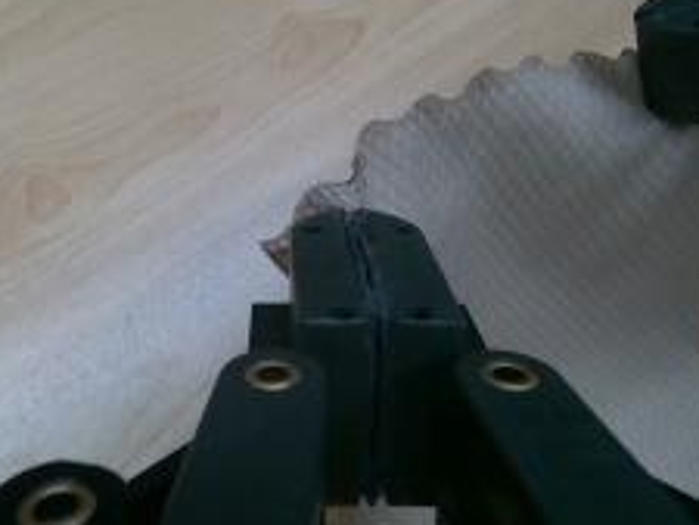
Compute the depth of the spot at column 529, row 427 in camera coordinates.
2.5 inches
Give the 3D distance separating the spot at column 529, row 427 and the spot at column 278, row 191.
5.6 inches
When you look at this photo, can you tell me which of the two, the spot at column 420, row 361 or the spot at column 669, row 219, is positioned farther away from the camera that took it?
the spot at column 669, row 219
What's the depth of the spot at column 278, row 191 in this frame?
7.7 inches
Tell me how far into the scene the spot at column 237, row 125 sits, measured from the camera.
8.0 inches
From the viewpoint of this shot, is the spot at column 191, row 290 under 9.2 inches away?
yes
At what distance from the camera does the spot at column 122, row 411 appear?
6.2 inches
